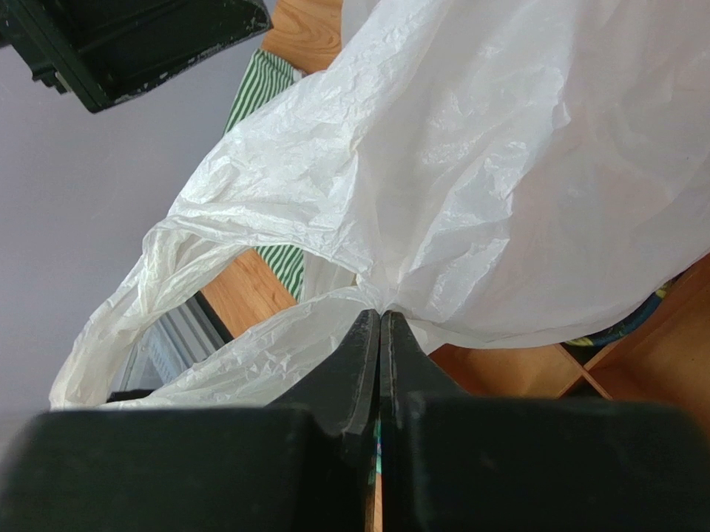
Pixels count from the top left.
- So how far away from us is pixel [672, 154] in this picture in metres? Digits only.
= 0.148
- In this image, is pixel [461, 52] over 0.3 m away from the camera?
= No.
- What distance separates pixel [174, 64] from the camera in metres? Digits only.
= 0.215
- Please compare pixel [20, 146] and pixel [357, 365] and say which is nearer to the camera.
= pixel [357, 365]
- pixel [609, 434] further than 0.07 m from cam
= No.
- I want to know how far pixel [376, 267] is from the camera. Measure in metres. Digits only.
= 0.149
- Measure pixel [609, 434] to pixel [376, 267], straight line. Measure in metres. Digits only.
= 0.118
